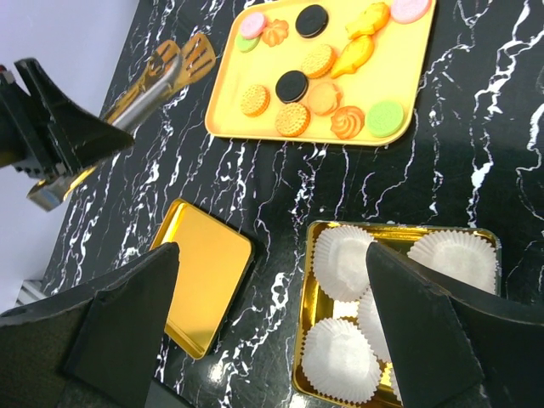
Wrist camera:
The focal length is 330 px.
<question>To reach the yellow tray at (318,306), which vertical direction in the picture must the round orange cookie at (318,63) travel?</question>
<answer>Down.</answer>
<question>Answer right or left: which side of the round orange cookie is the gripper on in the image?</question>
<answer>Left.</answer>
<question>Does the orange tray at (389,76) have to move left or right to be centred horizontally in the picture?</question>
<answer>Left.</answer>
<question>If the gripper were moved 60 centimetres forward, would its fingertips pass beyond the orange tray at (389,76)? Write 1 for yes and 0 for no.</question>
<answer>1</answer>
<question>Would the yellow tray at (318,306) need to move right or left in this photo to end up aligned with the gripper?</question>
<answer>Left.</answer>
